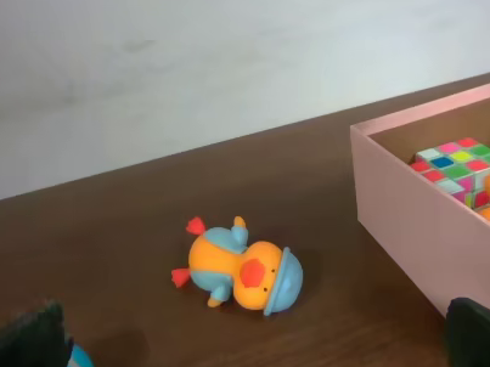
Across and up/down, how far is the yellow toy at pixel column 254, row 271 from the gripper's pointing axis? 4 mm left, then 115 mm down
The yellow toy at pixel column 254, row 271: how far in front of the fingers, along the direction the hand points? About 162 mm
